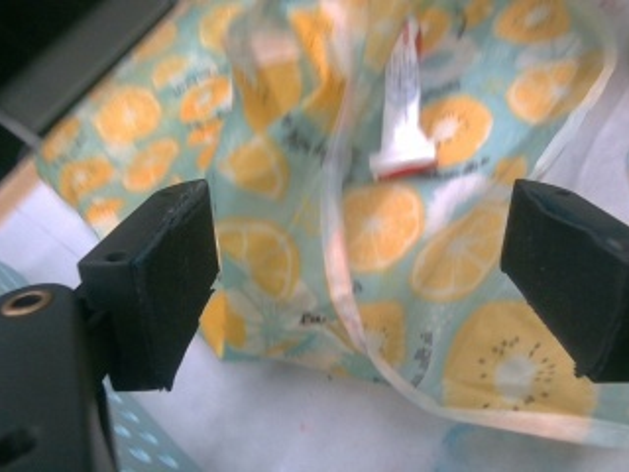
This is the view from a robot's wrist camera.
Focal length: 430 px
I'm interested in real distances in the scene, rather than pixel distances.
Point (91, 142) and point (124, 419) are 0.24 m apart.
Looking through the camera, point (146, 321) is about 0.08 m away.
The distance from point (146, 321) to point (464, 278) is 0.13 m.
